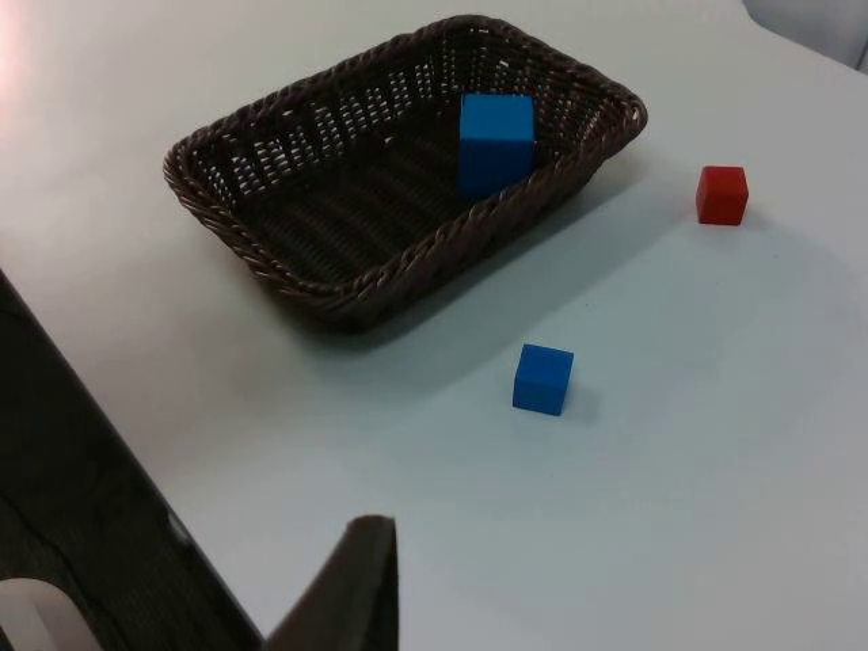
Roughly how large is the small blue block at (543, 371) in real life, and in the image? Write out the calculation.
True span ≈ 3.7 cm
Edges: (535, 410), (548, 347)
Span in the image = sqrt((548 - 535)^2 + (410 - 347)^2) = 64 px
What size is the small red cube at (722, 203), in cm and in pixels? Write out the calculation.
True span ≈ 3.9 cm
Edges: (722, 167), (722, 224)
Span in the image = 224 - 167 = 57 px
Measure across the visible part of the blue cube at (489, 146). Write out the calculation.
True span ≈ 4.8 cm
Edges: (460, 146), (532, 148)
Span in the image = sqrt((532 - 460)^2 + (148 - 146)^2) = 72 px
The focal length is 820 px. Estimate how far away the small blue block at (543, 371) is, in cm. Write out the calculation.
Depth = focal length * true span / span in the image = 820 * 3.7 / 64 = 47.4 cm
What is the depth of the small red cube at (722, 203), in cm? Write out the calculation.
Depth = focal length * true span / span in the image = 820 * 3.9 / 57 = 56.1 cm
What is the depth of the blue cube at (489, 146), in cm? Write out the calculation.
Depth = focal length * true span / span in the image = 820 * 4.8 / 72 = 54.7 cm
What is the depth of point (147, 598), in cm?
122.3
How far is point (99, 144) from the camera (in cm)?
65.2
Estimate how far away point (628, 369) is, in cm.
49.9
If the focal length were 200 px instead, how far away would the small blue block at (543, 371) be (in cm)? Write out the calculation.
Depth = focal length * true span / span in the image = 200 * 3.7 / 64 = 11.6 cm
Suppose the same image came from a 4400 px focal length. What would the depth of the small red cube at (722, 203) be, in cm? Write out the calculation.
Depth = focal length * true span / span in the image = 4400 * 3.9 / 57 = 301.1 cm
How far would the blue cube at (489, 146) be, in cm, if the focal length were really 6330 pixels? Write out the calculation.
Depth = focal length * true span / span in the image = 6330 * 4.8 / 72 = 422.0 cm
